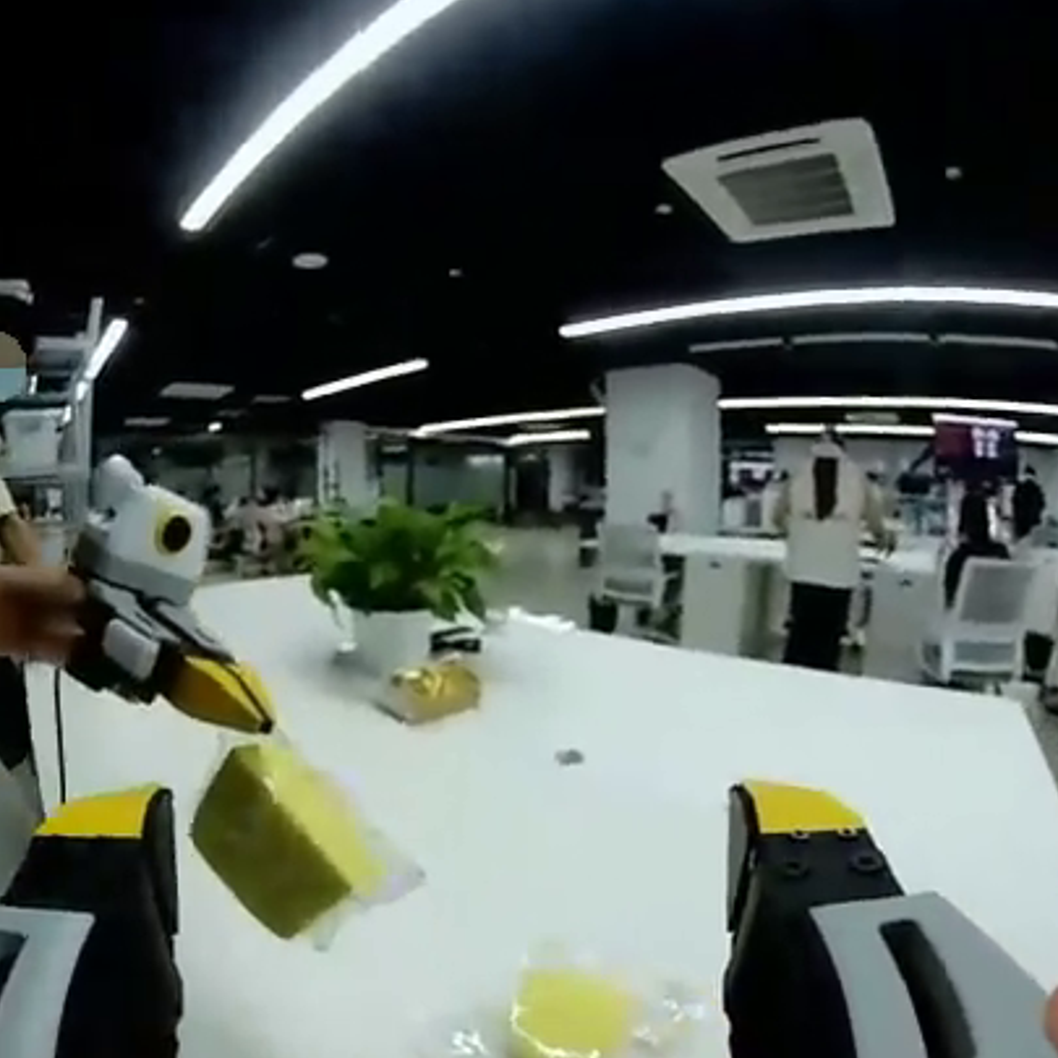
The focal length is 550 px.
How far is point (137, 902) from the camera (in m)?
0.063
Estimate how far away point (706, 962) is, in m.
0.298
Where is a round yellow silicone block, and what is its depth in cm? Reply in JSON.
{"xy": [568, 1020], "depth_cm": 23.5}
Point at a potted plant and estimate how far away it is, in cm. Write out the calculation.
Position in the image: (406, 568)
Edge pixels: (330, 603), (493, 556)
Apparent size = sqrt((493 - 330)^2 + (603 - 556)^2) = 170 px
Real size ≈ 31.3 cm
Depth = focal length * real size / apparent size = 550 * 31.3 / 170 = 101.3 cm
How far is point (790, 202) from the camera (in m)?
1.776
